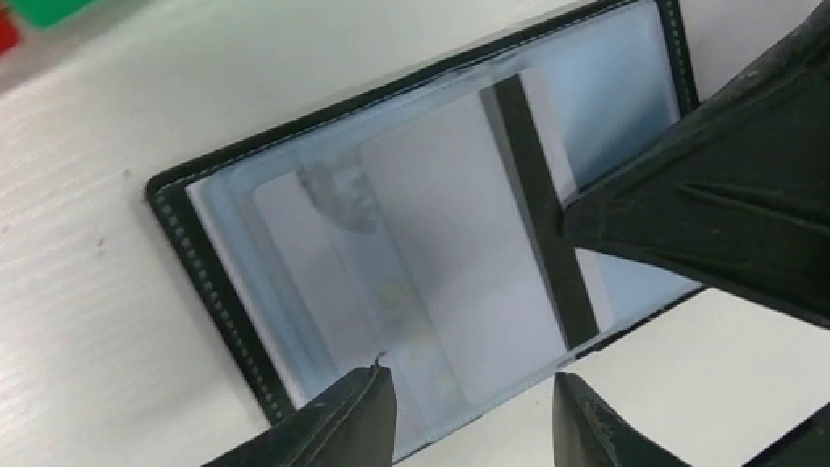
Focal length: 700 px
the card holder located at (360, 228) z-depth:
18.8 cm
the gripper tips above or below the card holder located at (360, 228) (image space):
below
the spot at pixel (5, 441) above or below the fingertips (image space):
below
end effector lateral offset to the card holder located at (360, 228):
left by 3.1 cm
